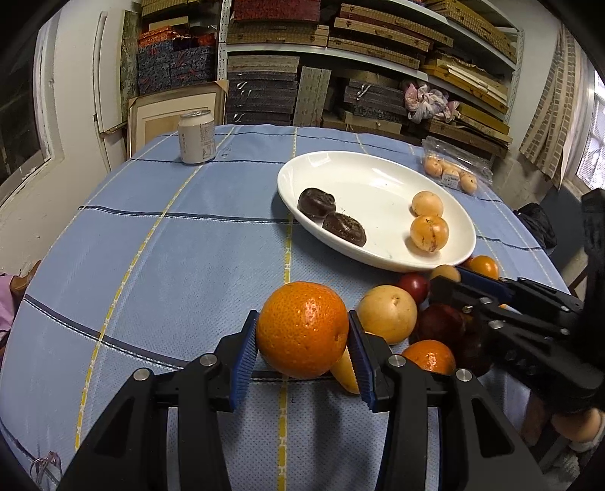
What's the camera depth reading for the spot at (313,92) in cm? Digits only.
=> 106.9
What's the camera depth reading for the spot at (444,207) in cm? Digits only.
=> 29.4
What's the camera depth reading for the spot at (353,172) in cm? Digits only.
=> 34.6
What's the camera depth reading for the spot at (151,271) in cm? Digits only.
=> 18.6
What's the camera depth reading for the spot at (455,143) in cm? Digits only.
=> 110.0
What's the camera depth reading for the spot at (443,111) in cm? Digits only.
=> 98.7
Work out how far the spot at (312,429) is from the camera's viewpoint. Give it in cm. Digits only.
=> 11.8
